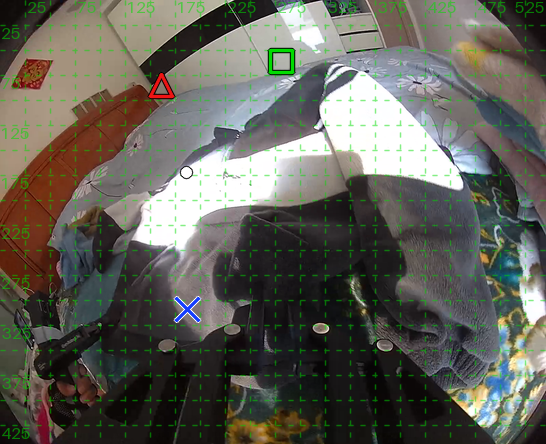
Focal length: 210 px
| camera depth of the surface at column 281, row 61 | 1.301 m. |
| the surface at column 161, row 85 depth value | 1.479 m. |
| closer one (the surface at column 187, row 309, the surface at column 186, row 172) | The surface at column 187, row 309. |
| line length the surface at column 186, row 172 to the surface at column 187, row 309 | 0.279 m. |
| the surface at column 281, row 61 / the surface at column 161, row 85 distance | 1.197 m. |
